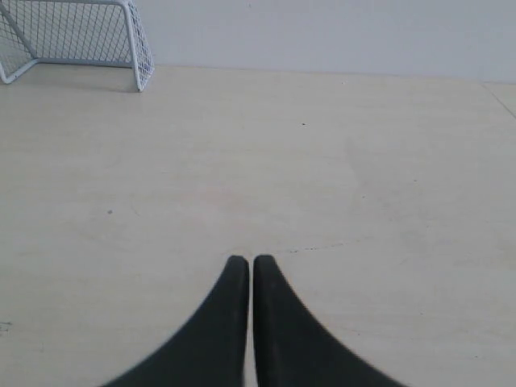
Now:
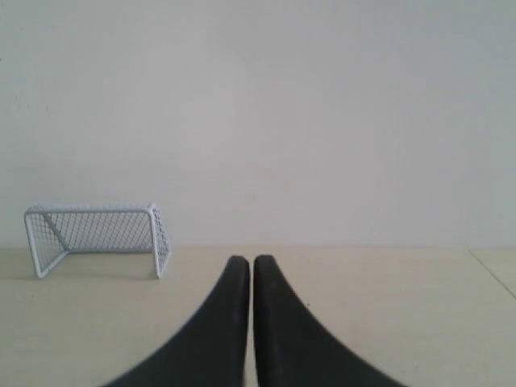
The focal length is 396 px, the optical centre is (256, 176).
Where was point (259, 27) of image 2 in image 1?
out of view
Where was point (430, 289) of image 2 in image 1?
[437, 116]
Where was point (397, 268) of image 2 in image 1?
[403, 96]
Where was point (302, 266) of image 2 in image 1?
[300, 89]
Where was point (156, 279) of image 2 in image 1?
[137, 92]
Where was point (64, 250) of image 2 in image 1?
[32, 58]
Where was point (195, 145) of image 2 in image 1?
out of view
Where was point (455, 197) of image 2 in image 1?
[484, 18]
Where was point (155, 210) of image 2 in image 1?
[131, 5]
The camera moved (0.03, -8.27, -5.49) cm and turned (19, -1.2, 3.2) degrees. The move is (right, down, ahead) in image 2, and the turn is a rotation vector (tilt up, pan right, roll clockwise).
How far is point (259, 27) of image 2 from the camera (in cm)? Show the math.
Same point in image 1: out of view, so can't triangulate
Estimated depth: about 59.3 cm
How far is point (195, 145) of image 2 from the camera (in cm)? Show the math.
Same point in image 1: out of view, so can't triangulate
Estimated depth: about 66.1 cm
